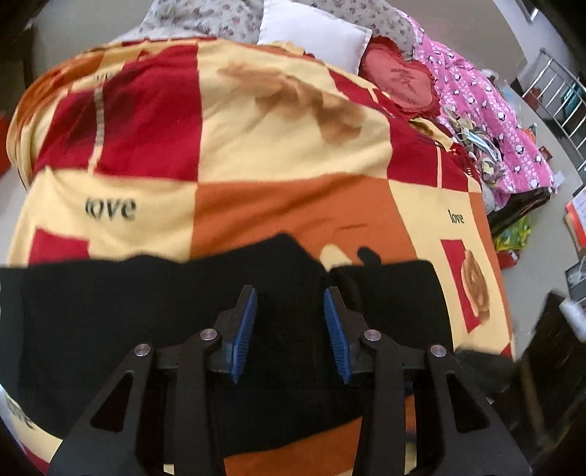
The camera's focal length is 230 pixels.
Distance from the blanket @ x=256, y=154 to the red heart-shaped cushion @ x=399, y=84?
A: 79 cm
B: 38 cm
A: 79 cm
Distance from point x=367, y=301 to point x=203, y=337?
A: 8 cm
B: 13 cm
B: 13 cm
Distance from point x=233, y=292 to point x=442, y=174?
A: 80 cm
B: 40 cm
B: 40 cm
Distance from point x=182, y=180 to point x=228, y=75?
A: 13 cm
B: 7 cm
A: 13 cm
